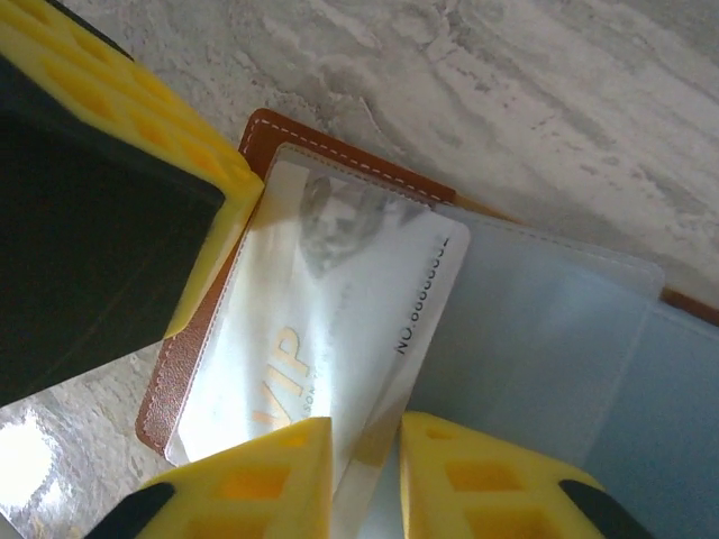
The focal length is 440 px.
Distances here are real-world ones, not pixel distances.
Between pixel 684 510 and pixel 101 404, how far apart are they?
0.533ft

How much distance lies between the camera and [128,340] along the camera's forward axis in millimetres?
84

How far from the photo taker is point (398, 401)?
0.293ft

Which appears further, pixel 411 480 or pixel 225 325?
pixel 225 325

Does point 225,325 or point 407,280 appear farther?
point 225,325

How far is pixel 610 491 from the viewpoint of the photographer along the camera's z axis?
0.09m

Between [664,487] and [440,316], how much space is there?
2.07 inches

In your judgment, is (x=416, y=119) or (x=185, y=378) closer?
(x=416, y=119)

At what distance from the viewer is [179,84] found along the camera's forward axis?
125 millimetres

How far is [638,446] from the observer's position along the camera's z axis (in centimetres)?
8.3

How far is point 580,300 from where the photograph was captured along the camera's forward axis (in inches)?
3.30

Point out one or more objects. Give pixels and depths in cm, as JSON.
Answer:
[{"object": "half-pocketed credit card", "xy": [337, 292], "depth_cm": 9.7}]

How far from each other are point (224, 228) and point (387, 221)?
0.03 m

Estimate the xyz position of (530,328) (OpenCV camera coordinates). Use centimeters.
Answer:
(3.3, 1.1, 8.6)

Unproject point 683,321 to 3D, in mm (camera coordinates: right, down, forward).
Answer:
(60, 10, 81)

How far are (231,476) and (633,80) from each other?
102mm

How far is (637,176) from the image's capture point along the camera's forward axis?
8.4 cm

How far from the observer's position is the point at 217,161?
0.09 meters
